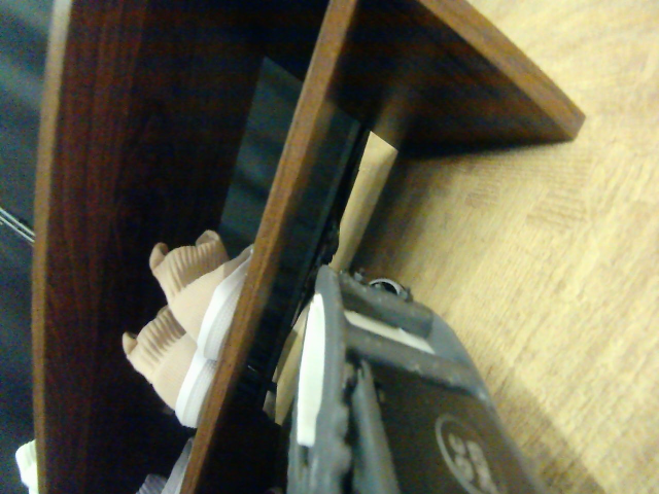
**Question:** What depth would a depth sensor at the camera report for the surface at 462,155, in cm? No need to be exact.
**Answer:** 23 cm

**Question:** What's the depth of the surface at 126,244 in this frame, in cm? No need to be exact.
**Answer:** 24 cm

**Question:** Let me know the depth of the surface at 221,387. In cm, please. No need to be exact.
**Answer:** 17 cm

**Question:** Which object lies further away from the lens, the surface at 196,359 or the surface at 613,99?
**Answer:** the surface at 196,359

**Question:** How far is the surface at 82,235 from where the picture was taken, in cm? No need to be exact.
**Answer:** 19 cm

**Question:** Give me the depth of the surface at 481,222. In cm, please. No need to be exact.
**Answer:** 18 cm

